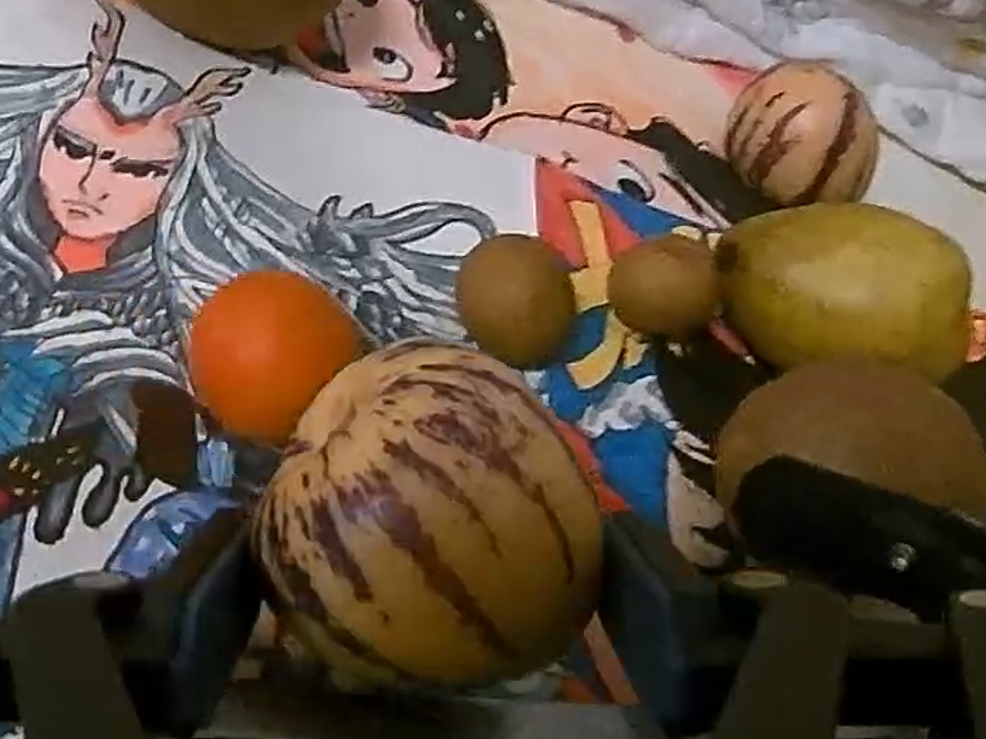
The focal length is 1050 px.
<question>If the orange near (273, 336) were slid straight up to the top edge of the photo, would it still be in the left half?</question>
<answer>yes</answer>
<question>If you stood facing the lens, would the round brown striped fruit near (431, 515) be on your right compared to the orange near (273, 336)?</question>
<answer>no</answer>
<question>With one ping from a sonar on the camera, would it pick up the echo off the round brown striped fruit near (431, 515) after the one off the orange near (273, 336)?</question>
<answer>no</answer>
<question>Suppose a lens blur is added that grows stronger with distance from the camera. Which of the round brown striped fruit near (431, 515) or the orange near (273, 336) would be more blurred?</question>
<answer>the orange</answer>
